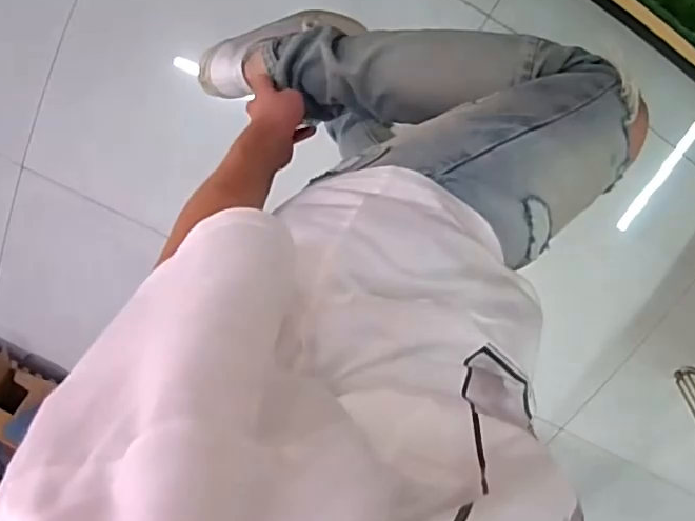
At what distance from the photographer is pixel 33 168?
142.6 cm

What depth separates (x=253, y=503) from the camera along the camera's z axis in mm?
178

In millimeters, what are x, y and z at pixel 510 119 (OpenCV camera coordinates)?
(143, -128, 556)

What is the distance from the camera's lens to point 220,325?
0.775 feet

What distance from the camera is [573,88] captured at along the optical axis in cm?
59.9

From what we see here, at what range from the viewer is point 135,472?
6.50 inches

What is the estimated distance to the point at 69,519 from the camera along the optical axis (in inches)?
5.90

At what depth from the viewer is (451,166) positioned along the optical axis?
50.7cm

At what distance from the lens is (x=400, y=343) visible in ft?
1.318

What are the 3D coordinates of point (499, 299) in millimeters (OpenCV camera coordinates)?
(114, 29, 480)

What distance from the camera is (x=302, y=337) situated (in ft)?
1.291
